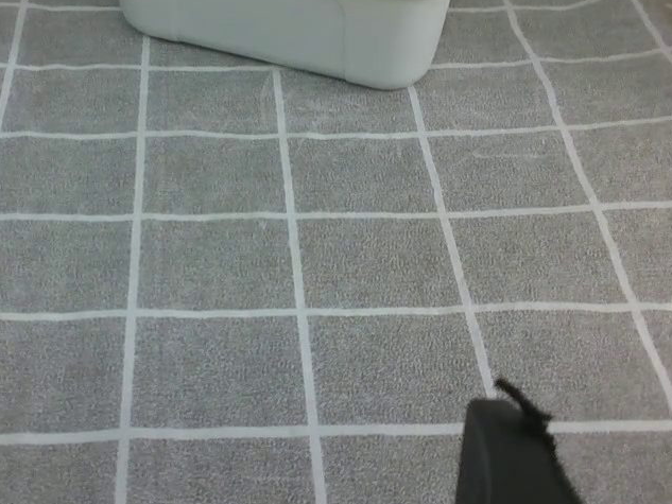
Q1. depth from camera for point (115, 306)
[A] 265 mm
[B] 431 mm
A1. A

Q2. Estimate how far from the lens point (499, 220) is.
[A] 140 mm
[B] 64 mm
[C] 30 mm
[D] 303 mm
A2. D

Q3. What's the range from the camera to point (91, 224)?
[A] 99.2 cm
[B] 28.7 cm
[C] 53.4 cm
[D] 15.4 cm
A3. B

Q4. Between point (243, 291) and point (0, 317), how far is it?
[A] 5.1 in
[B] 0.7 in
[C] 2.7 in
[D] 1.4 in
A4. C

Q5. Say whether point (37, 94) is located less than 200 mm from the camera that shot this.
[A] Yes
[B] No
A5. B

